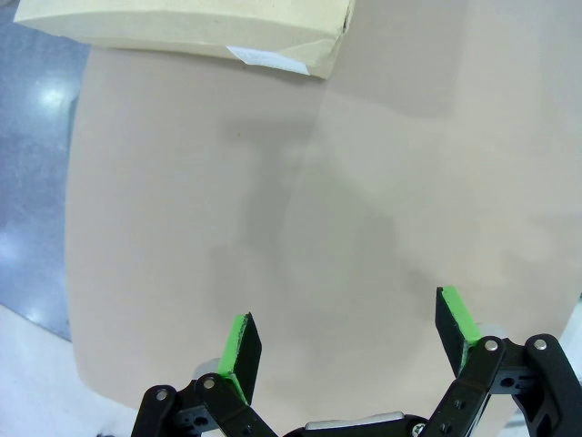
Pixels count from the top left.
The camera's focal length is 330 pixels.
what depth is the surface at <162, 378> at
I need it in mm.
330 millimeters

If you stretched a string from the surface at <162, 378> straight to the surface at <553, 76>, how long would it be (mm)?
539 millimeters

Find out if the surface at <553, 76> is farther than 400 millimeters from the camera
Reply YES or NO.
NO

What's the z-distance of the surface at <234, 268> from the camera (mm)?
293 millimeters

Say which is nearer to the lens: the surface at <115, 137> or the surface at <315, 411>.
the surface at <115, 137>

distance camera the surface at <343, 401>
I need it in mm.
330 millimeters

